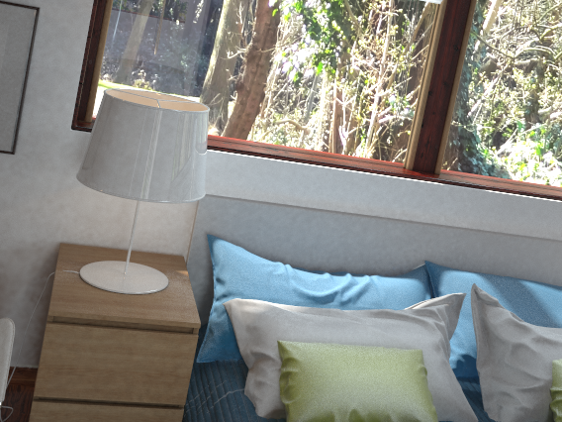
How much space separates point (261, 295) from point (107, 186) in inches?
26.2

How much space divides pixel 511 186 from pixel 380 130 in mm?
606

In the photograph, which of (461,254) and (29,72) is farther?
(461,254)

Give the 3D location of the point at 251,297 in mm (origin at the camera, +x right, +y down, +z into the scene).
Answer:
(-93, 281, 2967)

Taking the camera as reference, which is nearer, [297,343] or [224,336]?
[297,343]

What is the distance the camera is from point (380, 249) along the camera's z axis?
3346 mm

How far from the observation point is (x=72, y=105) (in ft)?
9.90

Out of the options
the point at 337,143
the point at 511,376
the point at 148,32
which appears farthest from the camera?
the point at 337,143

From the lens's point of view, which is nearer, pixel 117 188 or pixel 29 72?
pixel 117 188

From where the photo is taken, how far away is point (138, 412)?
8.79 ft

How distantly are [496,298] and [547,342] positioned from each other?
224 mm

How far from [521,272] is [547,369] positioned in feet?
2.19

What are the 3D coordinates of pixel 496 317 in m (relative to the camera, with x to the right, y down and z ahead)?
(0.74, 0.36, 3.01)

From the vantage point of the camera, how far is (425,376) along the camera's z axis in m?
2.72

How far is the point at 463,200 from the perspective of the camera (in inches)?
134

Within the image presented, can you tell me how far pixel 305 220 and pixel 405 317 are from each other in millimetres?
556

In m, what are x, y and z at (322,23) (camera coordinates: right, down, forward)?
(0.15, -0.71, 3.24)

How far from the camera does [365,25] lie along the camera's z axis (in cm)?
327

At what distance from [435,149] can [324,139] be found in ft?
1.54

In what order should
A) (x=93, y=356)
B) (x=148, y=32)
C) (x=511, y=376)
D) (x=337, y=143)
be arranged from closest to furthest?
(x=93, y=356) → (x=511, y=376) → (x=148, y=32) → (x=337, y=143)

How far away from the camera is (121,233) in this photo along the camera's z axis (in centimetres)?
317

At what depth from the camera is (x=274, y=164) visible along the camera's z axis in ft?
10.5

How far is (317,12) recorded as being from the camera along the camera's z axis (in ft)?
10.6
